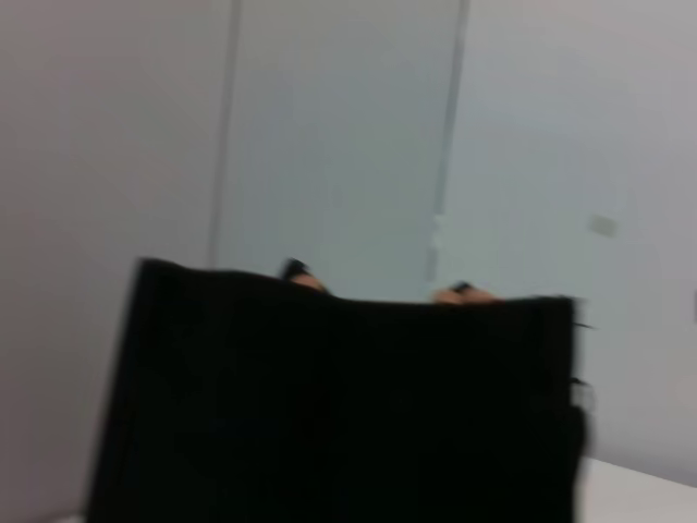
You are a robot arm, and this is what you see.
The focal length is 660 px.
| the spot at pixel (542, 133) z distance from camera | 82.3 cm |
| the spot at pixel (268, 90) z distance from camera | 54.0 cm |
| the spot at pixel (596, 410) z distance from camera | 78.7 cm |
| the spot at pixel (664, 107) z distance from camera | 75.9 cm |
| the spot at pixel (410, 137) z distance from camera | 78.2 cm |
